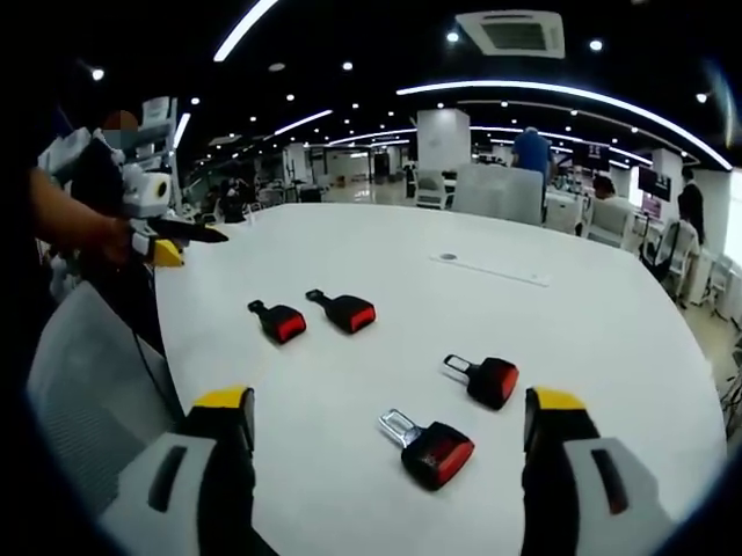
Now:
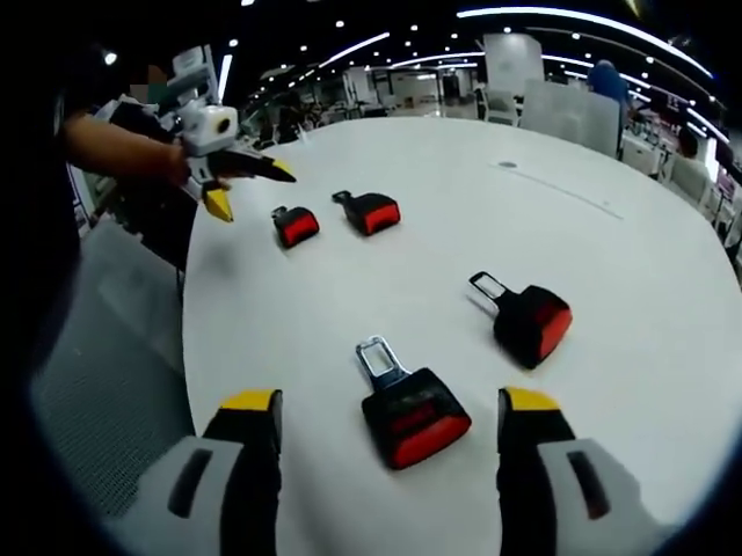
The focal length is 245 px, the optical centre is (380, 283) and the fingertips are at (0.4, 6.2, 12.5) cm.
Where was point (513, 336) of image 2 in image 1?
[482, 392]
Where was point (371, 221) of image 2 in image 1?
[355, 322]
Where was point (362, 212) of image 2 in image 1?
[345, 314]
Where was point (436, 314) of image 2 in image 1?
[424, 388]
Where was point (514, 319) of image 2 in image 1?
[481, 381]
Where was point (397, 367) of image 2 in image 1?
[414, 426]
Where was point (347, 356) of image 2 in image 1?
[370, 426]
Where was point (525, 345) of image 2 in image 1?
[492, 396]
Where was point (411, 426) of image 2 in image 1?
[441, 456]
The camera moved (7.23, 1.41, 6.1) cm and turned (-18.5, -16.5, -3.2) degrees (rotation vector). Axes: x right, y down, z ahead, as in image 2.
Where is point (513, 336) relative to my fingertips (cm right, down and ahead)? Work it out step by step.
Same point in image 1: (482, 392)
Lens distortion: large, but it has little effect on this depth
With the camera's turn undone = (482, 392) rotated by (18.5, 16.5, 3.2) degrees = (558, 324)
Parallax in x = 558 - 513 = 45 px
Pixels from centre = 558 - 380 = 178 px
Depth = (focal length · move right - pixels from centre · move ahead) / parallax = (245 · 7.23 - 178 · 6.1) / 45 = (1771.35 - 1085.8) / 45 = 685.55 / 45 = 15.2 cm
Right of the camera ≈ 9.3 cm
Down from the camera ≈ 3.7 cm
Offset = (right, down, depth) - fingertips = (9.3, 3.7, 15.2) - (0.4, 6.2, 12.5) = (8.9, -2.5, 2.7) cm
Is that point where the fingertips would close? no
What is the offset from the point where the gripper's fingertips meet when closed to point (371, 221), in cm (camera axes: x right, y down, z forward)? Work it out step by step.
Same point in image 1: (355, 322)
Lens distortion: small
With the camera's turn undone = (355, 322) rotated by (18.5, 16.5, 3.2) degrees = (427, 242)
Parallax in x = 427 - 371 = 56 px
Pixels from centre = 427 - 380 = 47 px
Depth = (focal length · move right - pixels from centre · move ahead) / parallax = (245 · 7.23 - 47 · 6.1) / 56 = (1771.35 - 286.7) / 56 = 1484.65 / 56 = 26.5 cm
Right of the camera = (x - centre x) · depth / focal length = (371 - 380) · 26.5 / 245 = -1.0 cm
Down from the camera = (y - centre y) · depth / focal length = (221 - 283) · 26.5 / 245 = -6.7 cm
Offset = (right, down, depth) - fingertips = (-1.0, -6.7, 26.5) - (0.4, 6.2, 12.5) = (-1.4, -12.9, 14.0) cm
Is that point where the fingertips would close? no
